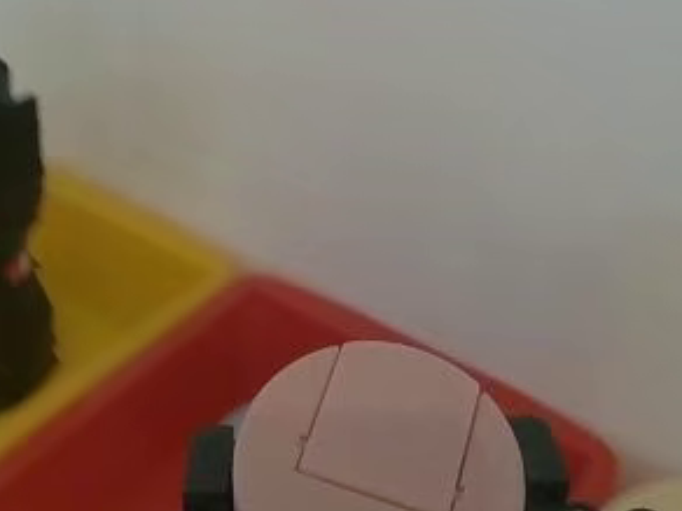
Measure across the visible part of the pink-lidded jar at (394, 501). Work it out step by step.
Physical span ≈ 4.6 cm
Edges: (234, 501), (522, 501)
Span in pixels = 522 - 234 = 288 px
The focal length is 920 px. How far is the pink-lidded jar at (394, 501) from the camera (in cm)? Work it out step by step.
Depth = focal length * physical span / span in pixels = 920 * 4.6 / 288 = 14.7 cm
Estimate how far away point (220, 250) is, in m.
0.451
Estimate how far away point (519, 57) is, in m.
0.323
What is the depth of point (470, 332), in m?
0.392
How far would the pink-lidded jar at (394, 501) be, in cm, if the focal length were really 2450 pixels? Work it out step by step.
Depth = focal length * physical span / span in pixels = 2450 * 4.6 / 288 = 39.1 cm
